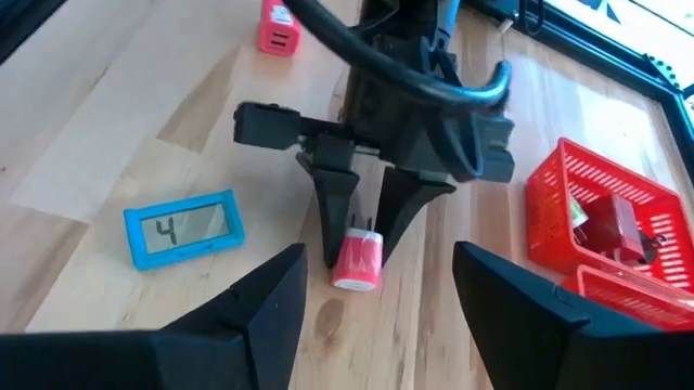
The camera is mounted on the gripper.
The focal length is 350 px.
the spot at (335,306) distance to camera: 23.7 cm.
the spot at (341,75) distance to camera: 33.3 cm.
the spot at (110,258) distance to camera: 20.2 cm.
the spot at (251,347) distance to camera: 6.0 cm.
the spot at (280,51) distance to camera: 31.0 cm.
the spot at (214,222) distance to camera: 22.0 cm.
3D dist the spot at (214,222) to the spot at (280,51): 17.2 cm.
